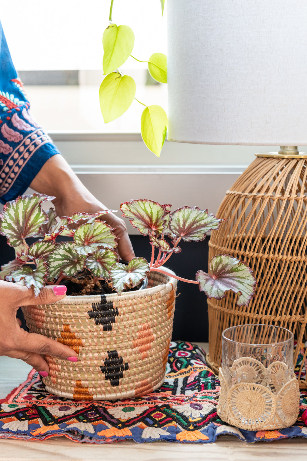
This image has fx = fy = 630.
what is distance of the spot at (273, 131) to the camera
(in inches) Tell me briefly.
I'd estimate 29.9 inches.
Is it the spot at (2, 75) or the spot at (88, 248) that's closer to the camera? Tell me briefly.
That would be the spot at (88, 248).
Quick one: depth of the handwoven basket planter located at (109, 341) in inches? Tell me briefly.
Approximately 29.3 inches.
